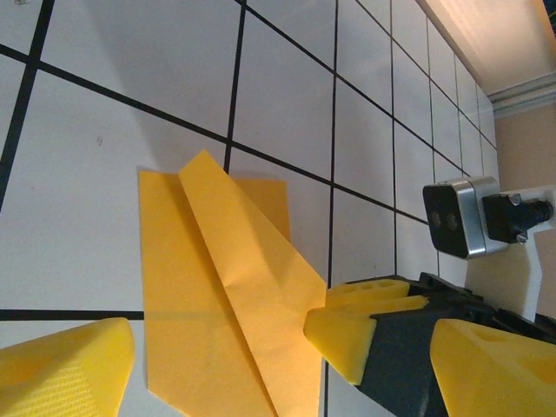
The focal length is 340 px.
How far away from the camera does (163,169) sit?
0.573 feet

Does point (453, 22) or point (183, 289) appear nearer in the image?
point (183, 289)

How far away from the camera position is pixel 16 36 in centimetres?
13.7

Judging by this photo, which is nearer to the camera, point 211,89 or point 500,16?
point 211,89

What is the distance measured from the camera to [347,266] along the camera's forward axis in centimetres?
27.2

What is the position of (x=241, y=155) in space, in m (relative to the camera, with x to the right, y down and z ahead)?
(-0.021, -0.033, 0.211)

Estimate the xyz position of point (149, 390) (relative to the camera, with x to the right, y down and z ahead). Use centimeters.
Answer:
(-5.8, 8.2, 15.6)

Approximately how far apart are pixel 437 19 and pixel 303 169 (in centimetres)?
41.9

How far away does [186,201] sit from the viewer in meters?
0.181

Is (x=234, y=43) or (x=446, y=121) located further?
(x=446, y=121)

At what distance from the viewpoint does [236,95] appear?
0.215 metres

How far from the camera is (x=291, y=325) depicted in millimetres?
191

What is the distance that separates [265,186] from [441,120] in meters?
0.349

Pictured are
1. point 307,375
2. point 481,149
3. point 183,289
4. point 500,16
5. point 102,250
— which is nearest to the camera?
point 102,250

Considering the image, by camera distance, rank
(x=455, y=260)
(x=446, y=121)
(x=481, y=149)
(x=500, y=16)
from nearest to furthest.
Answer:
(x=455, y=260)
(x=446, y=121)
(x=500, y=16)
(x=481, y=149)

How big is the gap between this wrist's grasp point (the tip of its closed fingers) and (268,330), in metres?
0.100

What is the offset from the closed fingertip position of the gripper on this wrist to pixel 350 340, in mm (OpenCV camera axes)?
(34, 28, 71)

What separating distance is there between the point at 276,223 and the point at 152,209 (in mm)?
83

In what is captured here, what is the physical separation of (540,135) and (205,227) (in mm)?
739

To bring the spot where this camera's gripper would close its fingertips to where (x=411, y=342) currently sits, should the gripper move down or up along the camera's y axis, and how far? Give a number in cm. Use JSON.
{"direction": "down", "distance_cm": 2.7}

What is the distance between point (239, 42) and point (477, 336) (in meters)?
0.211

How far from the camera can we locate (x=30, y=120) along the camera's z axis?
0.137 metres

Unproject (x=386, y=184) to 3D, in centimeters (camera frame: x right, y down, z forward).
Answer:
(10.6, -2.5, 33.1)

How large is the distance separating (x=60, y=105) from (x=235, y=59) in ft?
0.364

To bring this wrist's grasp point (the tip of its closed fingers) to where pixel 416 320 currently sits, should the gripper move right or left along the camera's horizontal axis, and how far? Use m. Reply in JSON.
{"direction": "right", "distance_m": 0.063}

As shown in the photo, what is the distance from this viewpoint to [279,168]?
0.232 metres

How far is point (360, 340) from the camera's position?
0.526 ft
